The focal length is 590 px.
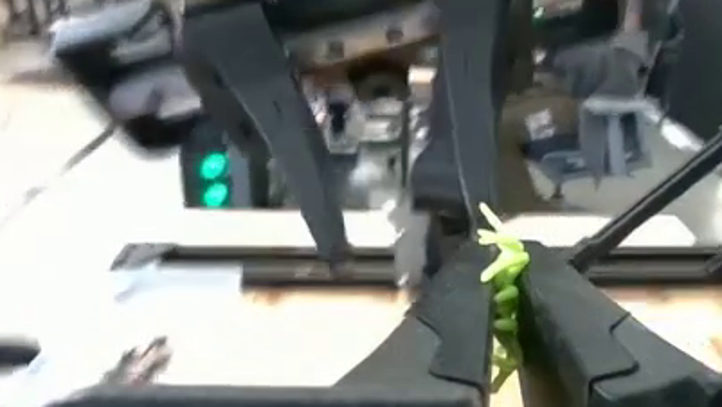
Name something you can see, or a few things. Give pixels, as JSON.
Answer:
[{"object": "yellow-green trinket", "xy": [501, 290]}]

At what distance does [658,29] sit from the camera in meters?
2.022

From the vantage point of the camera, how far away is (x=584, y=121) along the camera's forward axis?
1.986 meters

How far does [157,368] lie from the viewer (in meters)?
0.568

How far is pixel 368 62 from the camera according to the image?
7.70 inches

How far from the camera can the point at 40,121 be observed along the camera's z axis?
12.927ft

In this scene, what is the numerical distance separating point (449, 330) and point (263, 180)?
208.4 cm

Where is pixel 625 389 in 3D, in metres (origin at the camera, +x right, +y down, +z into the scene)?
(0.026, 0.018, 0.055)

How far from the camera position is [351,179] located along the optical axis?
2.700m

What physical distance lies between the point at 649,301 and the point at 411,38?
1.928 feet

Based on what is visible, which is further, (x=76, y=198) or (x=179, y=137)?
(x=76, y=198)

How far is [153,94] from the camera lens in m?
0.200

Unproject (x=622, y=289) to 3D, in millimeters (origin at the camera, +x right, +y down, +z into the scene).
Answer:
(315, 105, 674)

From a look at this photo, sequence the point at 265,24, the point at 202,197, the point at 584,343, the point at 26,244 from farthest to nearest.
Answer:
the point at 26,244 → the point at 202,197 → the point at 265,24 → the point at 584,343

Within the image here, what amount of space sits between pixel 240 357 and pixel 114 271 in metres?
0.161

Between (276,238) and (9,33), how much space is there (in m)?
5.927

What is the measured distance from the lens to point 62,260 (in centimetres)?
244.4

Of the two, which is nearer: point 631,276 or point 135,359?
point 135,359
